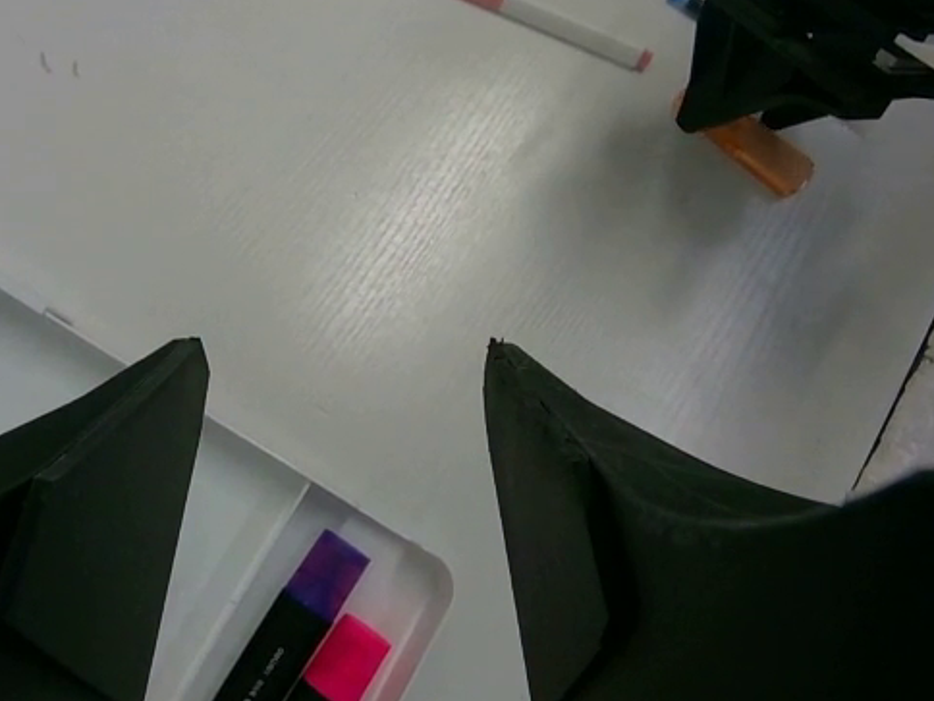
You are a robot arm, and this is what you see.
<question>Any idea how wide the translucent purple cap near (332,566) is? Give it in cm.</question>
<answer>Roughly 2.4cm.</answer>
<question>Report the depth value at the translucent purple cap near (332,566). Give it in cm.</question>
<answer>Somewhere near 34.3cm.</answer>
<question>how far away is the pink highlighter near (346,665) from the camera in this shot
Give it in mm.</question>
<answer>I'd estimate 331mm.</answer>
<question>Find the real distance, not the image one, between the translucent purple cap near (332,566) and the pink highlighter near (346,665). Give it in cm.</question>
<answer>Looks like 4.1cm.</answer>
